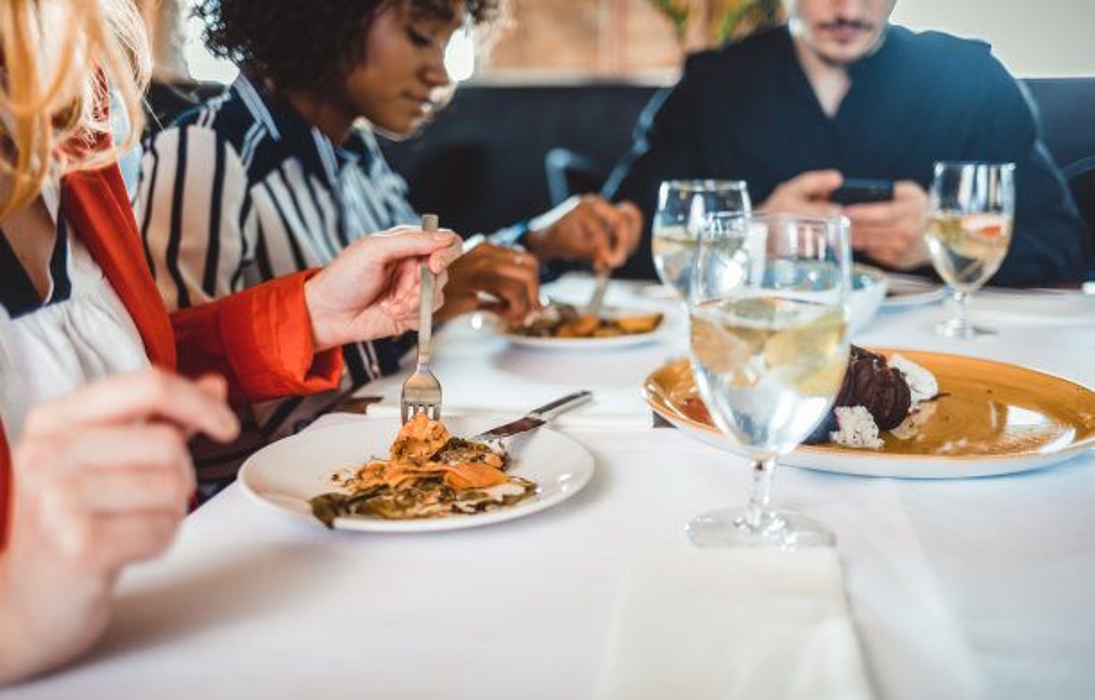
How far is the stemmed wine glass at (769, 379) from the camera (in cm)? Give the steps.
Edges: (769, 212), (769, 547)
True span across the line of sight ≈ 21.1 cm
Span in pixels = 547 - 212 = 335 px
Focal length ≈ 960 px
Depth = focal length · true span / span in pixels = 960 · 21.1 / 335 = 60.5 cm
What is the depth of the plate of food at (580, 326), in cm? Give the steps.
Edges: (470, 322), (662, 329)
True span across the line of sight ≈ 25.1 cm
Span in pixels = √((662 - 470)² + (329 - 322)²) = 192 px
Depth = focal length · true span / span in pixels = 960 · 25.1 / 192 = 125.5 cm
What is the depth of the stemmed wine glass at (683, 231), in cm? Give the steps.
Edges: (685, 180), (685, 300)
True span across the line of sight ≈ 16.2 cm
Span in pixels = 300 - 180 = 120 px
Depth = focal length · true span / span in pixels = 960 · 16.2 / 120 = 129.6 cm
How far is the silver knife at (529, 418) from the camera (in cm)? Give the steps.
Edges: (482, 441), (592, 392)
True span across the line of sight ≈ 10.6 cm
Span in pixels = √((592 - 482)² + (441 - 392)²) = 120 px
Depth = focal length · true span / span in pixels = 960 · 10.6 / 120 = 84.8 cm
